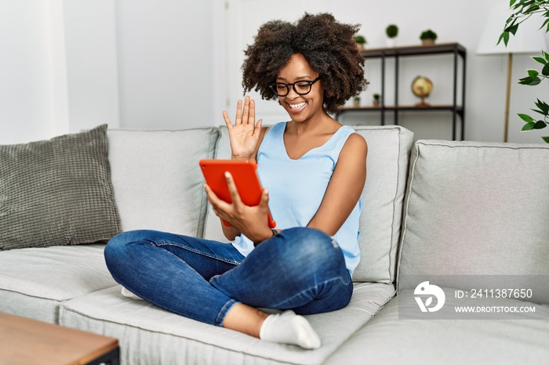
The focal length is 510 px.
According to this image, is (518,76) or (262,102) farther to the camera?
(262,102)

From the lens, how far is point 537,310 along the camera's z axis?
1.29 meters

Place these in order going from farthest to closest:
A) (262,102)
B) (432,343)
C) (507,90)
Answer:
(262,102)
(507,90)
(432,343)

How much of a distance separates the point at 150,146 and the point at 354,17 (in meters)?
2.95

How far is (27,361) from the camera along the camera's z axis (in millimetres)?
856

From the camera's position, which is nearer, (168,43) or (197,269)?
(197,269)

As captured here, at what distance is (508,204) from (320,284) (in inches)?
25.2

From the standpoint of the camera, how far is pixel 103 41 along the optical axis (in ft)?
9.83

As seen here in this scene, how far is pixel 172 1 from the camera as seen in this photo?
3971mm

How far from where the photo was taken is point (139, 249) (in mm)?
1273

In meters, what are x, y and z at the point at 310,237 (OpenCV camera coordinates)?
(0.08, 0.12, 1.11)

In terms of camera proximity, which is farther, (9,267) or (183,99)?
(183,99)

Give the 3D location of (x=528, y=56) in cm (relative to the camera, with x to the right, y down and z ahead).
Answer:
(190, -95, 386)

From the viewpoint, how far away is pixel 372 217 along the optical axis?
157cm

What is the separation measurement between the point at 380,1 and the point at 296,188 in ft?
11.1

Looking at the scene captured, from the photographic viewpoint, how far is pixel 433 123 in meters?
4.26

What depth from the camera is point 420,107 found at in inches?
156

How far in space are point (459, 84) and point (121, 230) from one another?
317 cm

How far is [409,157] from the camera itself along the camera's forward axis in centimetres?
165

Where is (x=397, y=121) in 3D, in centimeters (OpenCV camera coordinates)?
(103, -51, 433)

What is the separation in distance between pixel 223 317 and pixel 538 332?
0.70 m

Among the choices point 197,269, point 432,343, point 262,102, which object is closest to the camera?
point 432,343

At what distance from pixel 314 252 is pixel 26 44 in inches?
86.6
